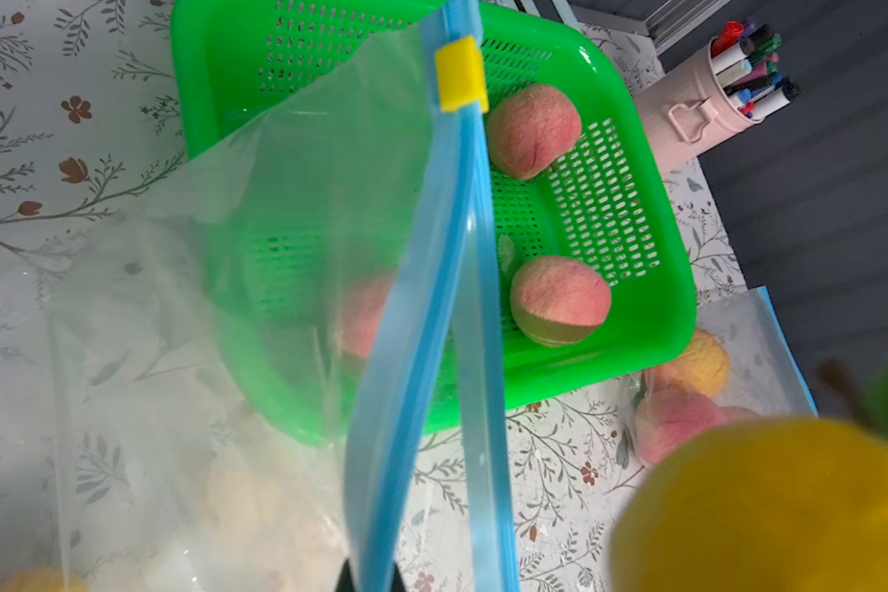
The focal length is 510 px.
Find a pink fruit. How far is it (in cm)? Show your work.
Pixel: (534, 123)
Endpoints: (506, 98), (553, 161)
Size in the image = sqrt((553 - 506)**2 + (161 - 98)**2) = 79 px
True size ~ 6.2 cm
Depth = focal length * true size / size in the image = 510 * 6.2 / 79 = 40.0 cm
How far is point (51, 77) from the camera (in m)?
0.31
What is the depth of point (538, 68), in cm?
42.4
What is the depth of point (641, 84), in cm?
64.8
